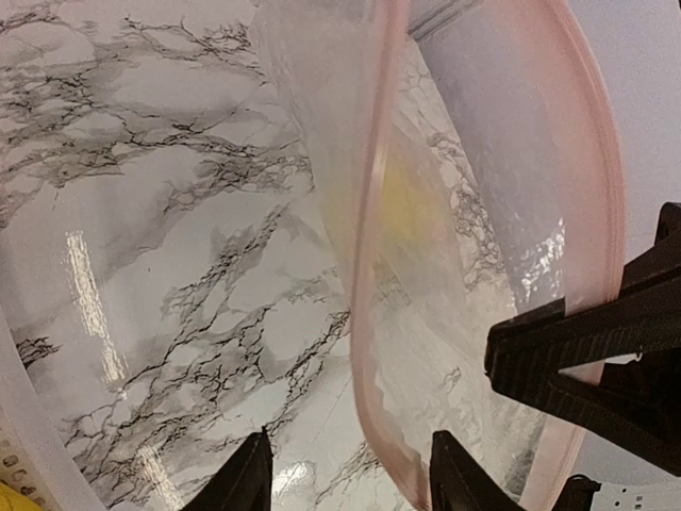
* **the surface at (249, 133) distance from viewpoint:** 28.0 centimetres.
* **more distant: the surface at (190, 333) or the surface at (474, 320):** The surface at (474, 320).
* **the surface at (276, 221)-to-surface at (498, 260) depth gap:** 24.4 centimetres.
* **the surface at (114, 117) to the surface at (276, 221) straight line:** 15.1 centimetres.
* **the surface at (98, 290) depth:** 18.3 centimetres.
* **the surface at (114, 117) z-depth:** 20.5 centimetres.
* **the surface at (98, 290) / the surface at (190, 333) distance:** 6.7 centimetres.
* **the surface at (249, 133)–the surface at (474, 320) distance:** 34.2 centimetres.
